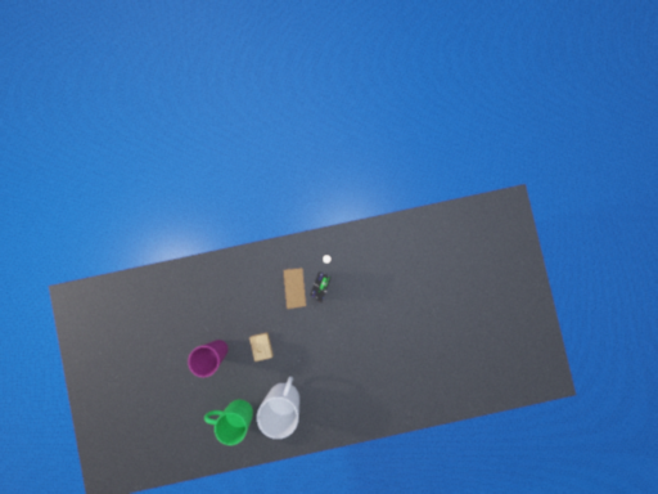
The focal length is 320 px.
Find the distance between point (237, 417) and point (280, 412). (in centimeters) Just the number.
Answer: 11.9
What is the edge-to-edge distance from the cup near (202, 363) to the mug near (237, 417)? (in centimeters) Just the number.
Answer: 10.8
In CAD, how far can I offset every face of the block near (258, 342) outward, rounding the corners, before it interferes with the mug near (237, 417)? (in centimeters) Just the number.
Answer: 11.6
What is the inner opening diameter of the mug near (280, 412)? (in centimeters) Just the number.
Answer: 9.3
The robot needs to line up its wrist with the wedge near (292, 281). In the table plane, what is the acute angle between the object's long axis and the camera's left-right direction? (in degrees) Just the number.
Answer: 84
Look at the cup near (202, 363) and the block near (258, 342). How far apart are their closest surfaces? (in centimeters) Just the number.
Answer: 6.8
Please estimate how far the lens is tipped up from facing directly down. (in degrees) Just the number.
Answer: 2
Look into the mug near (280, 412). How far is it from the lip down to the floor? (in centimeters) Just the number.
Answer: 9.9
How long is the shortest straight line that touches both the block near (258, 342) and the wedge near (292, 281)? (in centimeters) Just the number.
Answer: 8.8
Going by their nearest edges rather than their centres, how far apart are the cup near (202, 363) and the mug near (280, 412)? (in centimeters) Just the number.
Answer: 13.9
